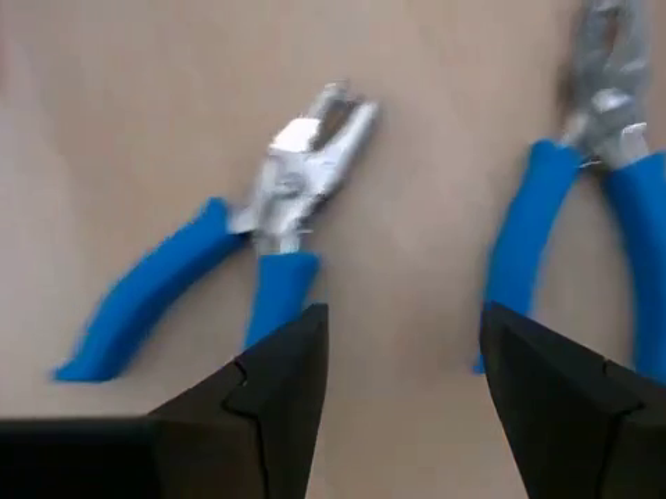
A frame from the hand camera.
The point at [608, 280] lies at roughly 144 mm from the camera.
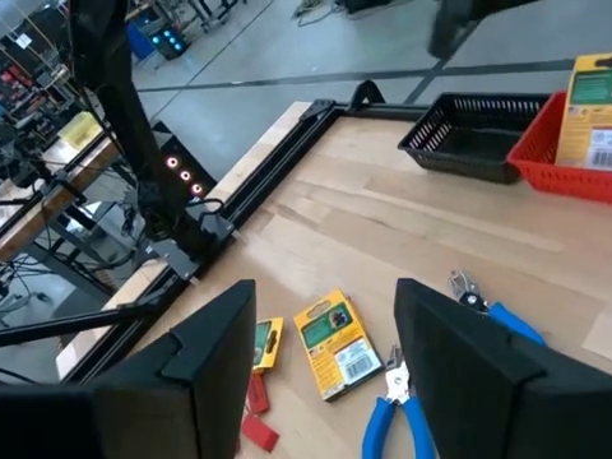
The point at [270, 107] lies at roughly 3386 mm from the camera.
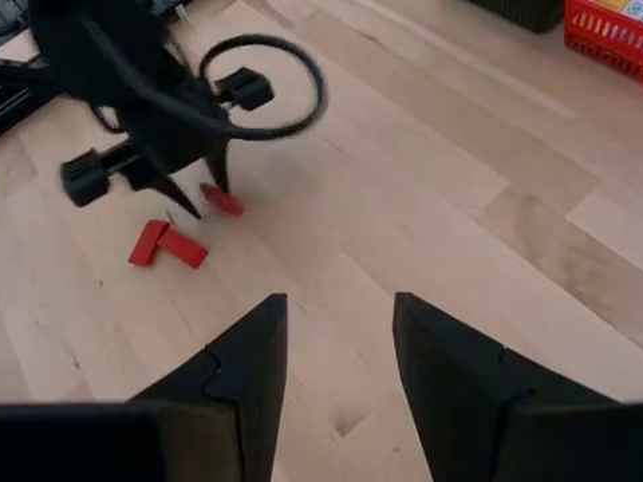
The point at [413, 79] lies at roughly 440 mm from the camera.
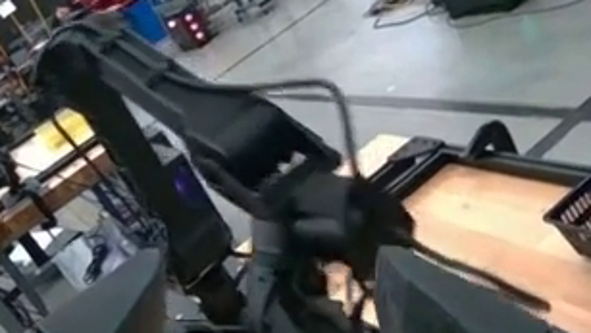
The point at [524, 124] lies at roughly 2751 mm from the camera.
